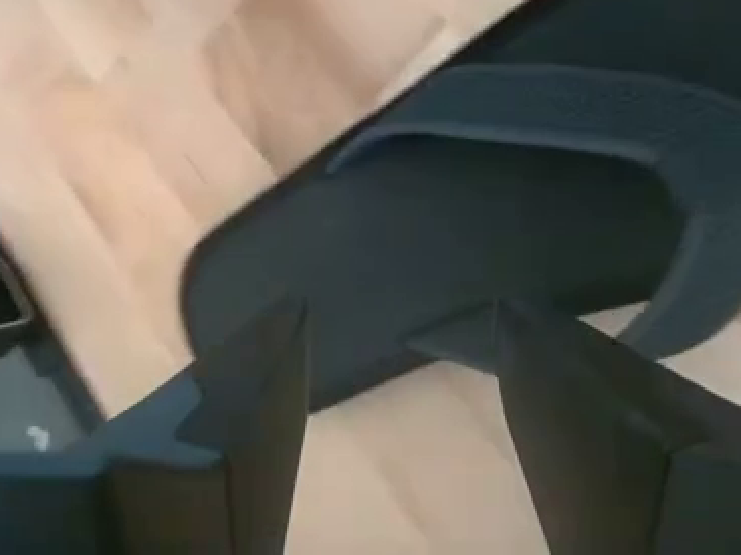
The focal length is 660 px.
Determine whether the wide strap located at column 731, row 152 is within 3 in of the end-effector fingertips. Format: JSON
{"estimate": false}
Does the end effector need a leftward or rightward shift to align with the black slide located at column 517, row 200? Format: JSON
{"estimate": "right"}
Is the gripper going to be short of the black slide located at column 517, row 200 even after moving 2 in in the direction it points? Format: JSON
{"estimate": true}
